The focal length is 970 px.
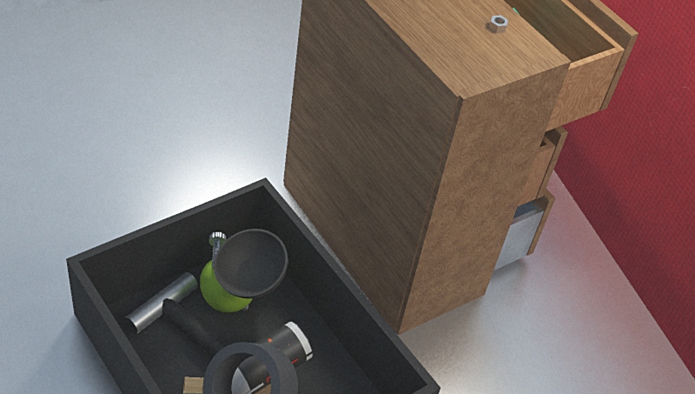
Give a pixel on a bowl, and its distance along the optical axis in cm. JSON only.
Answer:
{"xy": [251, 263], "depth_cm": 130.2}

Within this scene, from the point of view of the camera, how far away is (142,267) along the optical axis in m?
1.32

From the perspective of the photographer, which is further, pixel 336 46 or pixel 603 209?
pixel 603 209

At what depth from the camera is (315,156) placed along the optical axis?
4.578 ft

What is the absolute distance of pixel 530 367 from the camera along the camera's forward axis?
1352mm

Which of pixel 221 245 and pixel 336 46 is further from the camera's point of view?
pixel 221 245

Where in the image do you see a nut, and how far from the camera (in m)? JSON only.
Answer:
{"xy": [498, 23], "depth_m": 1.122}

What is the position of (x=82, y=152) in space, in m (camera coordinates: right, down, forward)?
(-0.417, -0.070, 1.526)

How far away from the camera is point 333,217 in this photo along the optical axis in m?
1.41

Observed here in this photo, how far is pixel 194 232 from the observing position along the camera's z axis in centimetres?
133.9

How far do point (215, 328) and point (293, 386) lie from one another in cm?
24.3

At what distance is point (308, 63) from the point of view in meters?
1.32

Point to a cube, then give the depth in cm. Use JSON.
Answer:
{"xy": [193, 390], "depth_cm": 123.2}

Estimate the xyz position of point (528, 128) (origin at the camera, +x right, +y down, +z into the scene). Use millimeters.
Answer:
(217, -82, 1159)

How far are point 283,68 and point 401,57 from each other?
0.64 m

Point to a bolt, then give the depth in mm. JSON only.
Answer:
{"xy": [217, 243], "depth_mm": 1320}

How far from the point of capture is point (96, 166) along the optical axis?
151.0cm

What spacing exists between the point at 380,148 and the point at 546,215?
323 millimetres

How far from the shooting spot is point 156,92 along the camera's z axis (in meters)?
1.64

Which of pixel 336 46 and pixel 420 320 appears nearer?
pixel 336 46
